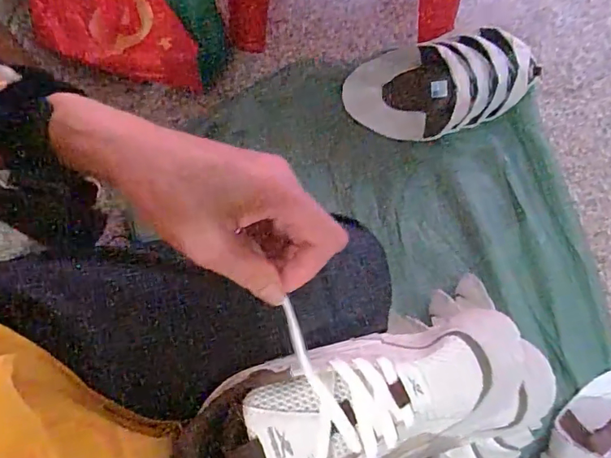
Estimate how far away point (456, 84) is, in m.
0.765
